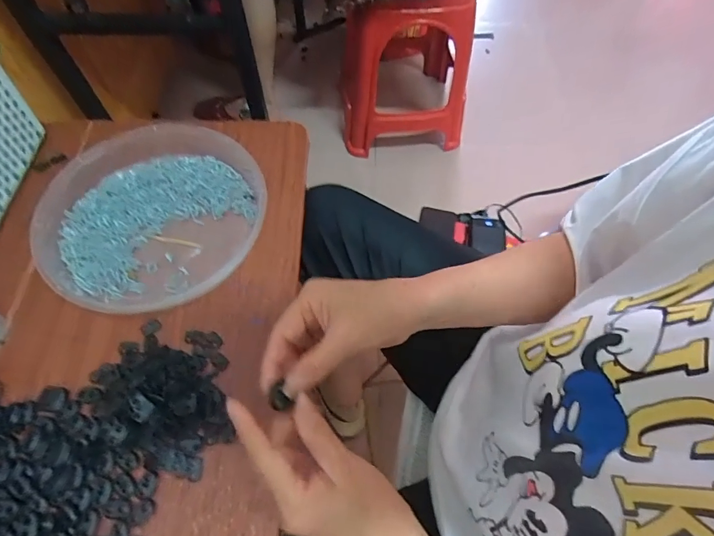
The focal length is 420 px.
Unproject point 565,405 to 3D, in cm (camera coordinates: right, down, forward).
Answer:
(12.9, 8.5, 25.9)

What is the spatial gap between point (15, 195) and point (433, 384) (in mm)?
555

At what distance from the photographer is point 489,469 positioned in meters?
0.33

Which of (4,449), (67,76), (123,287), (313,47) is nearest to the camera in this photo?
(4,449)

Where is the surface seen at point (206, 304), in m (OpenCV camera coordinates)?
(-0.153, 0.038, 0.429)

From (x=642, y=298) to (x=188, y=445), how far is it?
359mm

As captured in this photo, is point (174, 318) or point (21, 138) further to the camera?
point (21, 138)

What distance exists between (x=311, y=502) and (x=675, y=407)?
0.691 ft

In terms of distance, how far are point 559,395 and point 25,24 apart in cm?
98.7

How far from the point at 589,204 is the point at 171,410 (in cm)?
41.0

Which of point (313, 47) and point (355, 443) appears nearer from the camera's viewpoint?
point (355, 443)

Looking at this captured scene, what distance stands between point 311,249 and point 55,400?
31.5 centimetres

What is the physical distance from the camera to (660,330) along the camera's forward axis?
21.5cm

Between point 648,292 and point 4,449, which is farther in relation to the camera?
point 4,449

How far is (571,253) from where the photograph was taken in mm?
384

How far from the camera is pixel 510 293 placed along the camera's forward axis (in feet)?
1.17

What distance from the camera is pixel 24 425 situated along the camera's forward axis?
371 mm

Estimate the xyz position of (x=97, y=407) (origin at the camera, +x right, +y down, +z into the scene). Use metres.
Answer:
(-0.232, 0.125, 0.374)

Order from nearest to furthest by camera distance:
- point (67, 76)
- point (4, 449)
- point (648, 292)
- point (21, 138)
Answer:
point (648, 292)
point (4, 449)
point (21, 138)
point (67, 76)

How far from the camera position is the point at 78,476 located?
350mm

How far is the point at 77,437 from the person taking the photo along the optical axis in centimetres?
36.4

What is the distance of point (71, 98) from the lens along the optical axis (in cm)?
84.9

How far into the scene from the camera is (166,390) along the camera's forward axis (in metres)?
0.37
